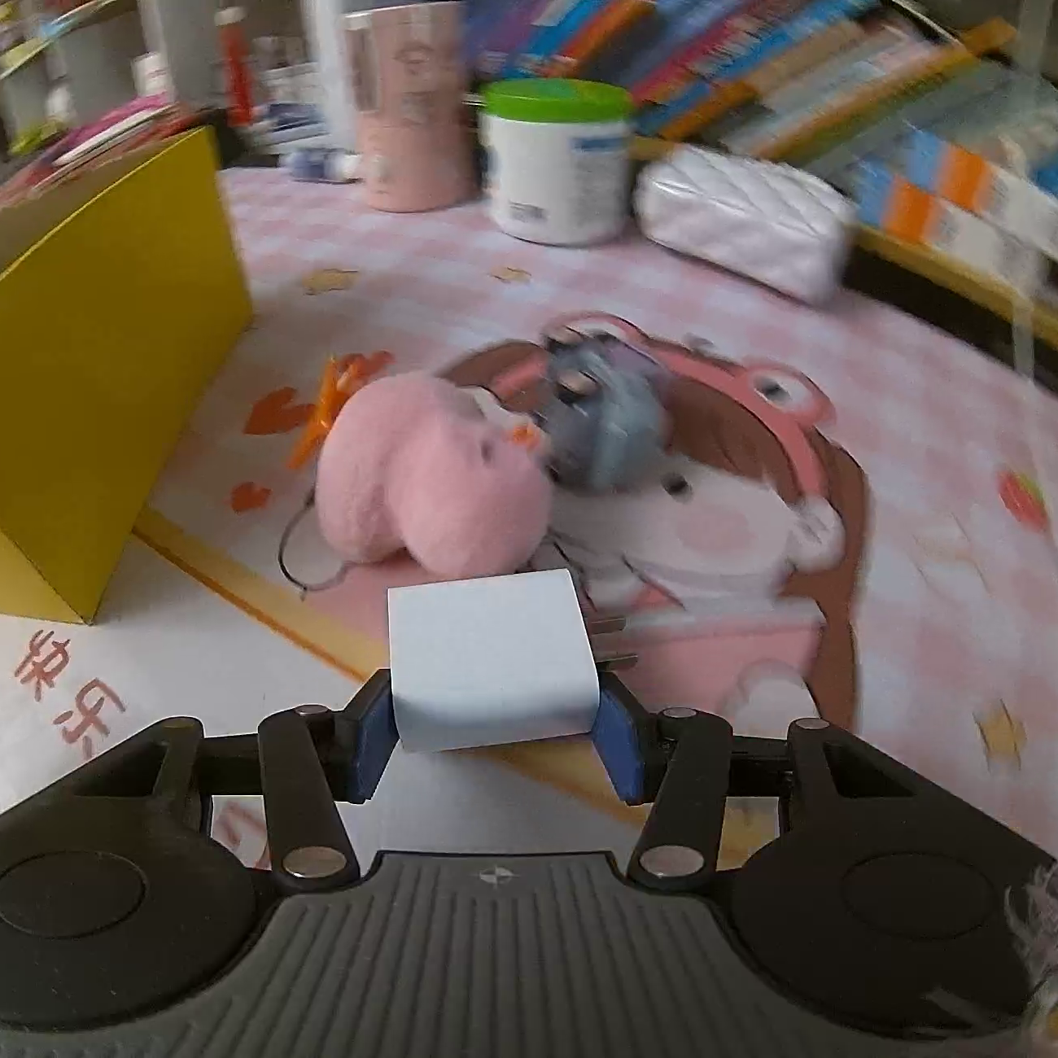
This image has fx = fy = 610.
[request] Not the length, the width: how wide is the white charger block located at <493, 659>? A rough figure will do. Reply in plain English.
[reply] 0.04 m
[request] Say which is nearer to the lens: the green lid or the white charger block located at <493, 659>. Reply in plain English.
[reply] That's the white charger block.
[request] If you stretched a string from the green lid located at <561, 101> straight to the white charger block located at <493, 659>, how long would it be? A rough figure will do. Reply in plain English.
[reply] Best guess: 0.31 m.
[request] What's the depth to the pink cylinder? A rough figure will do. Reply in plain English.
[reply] I'd estimate 0.31 m.
